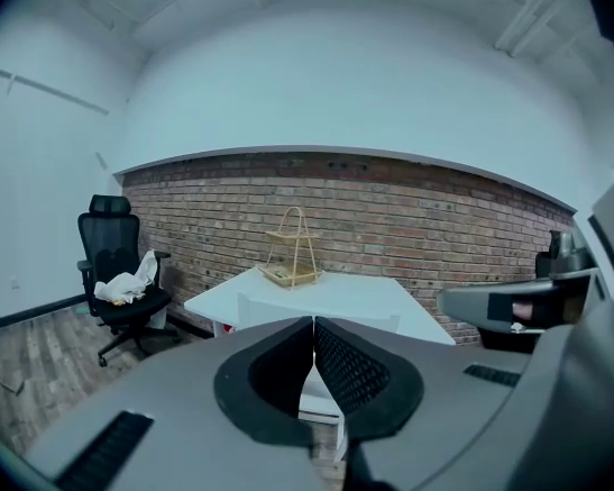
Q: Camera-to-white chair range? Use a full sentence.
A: The depth of the white chair is 36.2 cm.
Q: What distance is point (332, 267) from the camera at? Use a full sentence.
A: The range from the camera to point (332, 267) is 95.9 cm.
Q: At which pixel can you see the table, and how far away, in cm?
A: (344, 291), 70.6 cm
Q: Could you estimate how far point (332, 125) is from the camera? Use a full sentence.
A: Measured from the camera, point (332, 125) is 73.8 cm away.
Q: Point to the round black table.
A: I don't see the round black table anywhere in the frame.
